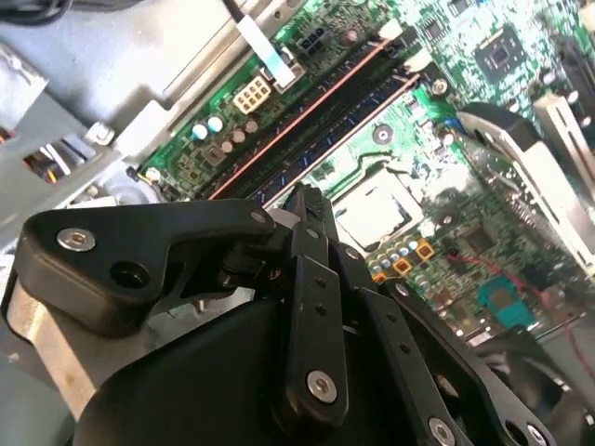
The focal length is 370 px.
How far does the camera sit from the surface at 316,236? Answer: Approximately 123mm.
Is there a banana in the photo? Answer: No, there isn't.
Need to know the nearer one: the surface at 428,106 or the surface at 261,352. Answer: The surface at 261,352 is closest.
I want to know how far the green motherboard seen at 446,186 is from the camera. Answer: The depth is 231mm.
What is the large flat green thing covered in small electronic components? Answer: It is a computer motherboard.
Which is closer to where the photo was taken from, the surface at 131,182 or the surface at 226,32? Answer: The surface at 226,32 sits closer.
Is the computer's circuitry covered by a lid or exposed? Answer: It is exposed, with no lid over it.
